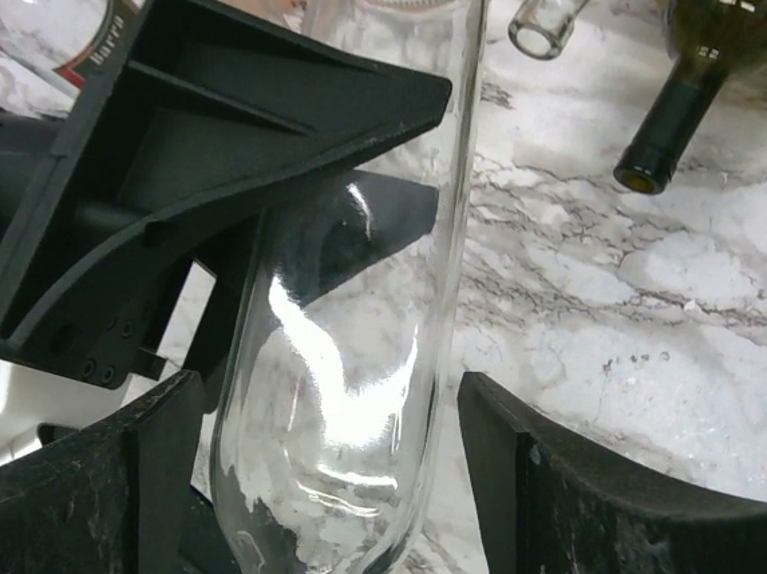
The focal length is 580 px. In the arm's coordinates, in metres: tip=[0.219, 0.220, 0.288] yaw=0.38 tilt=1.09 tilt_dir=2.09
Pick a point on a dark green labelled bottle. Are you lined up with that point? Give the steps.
Dark green labelled bottle: at (735, 24)
Where the gripper would land if lowered straight down: (451, 410)
Error right in the picture ≈ 0.169 m
Error up in the picture ≈ 0.195 m
Picture right, in the arm's axes = (cos(yaw), sin(yaw)) = (cos(0.38), sin(0.38)) = (0.929, 0.371)
Picture up, in the arm's axes = (-sin(yaw), cos(yaw)) = (-0.371, 0.929)
Move = error right × picture right + error up × picture up = 0.169 × (0.929, 0.371) + 0.195 × (-0.371, 0.929) = (0.085, 0.244) m
Goal = tip + move = (0.219, 0.220) + (0.085, 0.244) = (0.304, 0.464) m
Distance to move = √(0.085² + 0.244²) = 0.258 m
Lined up (within 0.02 m)? 0.258 ≥ 0.02, so no
